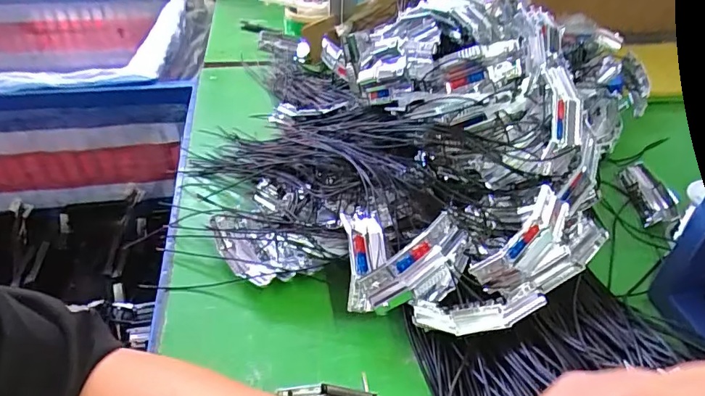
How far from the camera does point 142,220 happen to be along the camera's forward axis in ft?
2.974

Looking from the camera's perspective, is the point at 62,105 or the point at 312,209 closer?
the point at 312,209

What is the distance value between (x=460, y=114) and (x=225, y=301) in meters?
0.267

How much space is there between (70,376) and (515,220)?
0.355m

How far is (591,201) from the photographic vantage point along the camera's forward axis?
436 millimetres

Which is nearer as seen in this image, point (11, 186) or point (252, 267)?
point (252, 267)

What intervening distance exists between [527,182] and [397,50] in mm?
179

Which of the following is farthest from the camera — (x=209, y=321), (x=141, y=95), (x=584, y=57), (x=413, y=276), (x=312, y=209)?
(x=141, y=95)

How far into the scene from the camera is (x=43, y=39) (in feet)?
4.789

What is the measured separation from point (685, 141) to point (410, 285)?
52.6cm

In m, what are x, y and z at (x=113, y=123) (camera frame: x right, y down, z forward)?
(-0.427, -0.133, 0.882)

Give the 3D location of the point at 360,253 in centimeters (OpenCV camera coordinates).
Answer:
(0.6, 4.7, 42.0)

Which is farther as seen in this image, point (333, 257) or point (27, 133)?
point (27, 133)

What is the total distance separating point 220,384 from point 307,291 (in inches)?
8.03

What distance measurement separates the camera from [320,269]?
437 mm

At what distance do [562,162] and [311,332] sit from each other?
259mm

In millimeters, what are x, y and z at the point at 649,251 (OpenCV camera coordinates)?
(304, 55, 506)

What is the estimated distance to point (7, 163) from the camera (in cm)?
87.2

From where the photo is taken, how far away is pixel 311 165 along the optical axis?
1.673 ft

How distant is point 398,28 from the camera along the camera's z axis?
0.511 meters

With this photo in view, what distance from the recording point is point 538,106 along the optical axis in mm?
433

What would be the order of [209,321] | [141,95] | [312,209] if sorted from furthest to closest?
[141,95]
[312,209]
[209,321]

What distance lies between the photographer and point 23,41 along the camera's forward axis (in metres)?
1.463
